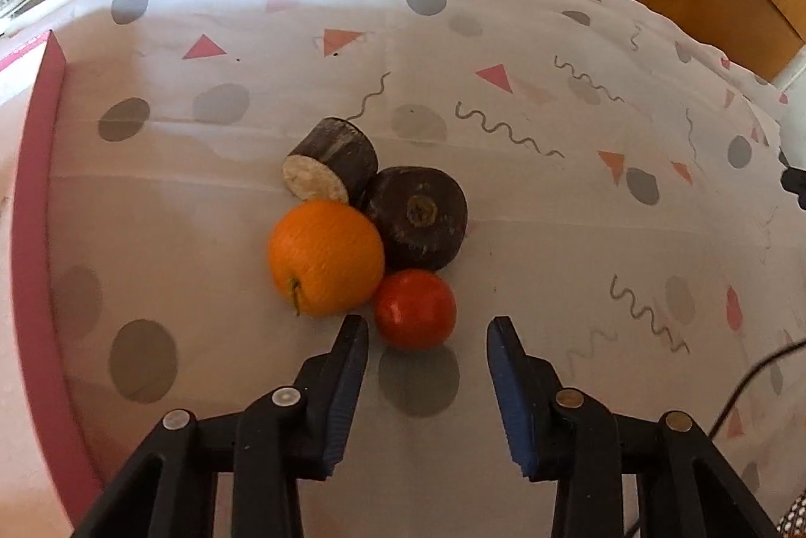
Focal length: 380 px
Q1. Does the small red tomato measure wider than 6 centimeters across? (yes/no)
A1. no

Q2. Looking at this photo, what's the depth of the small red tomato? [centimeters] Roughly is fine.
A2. 12 centimeters

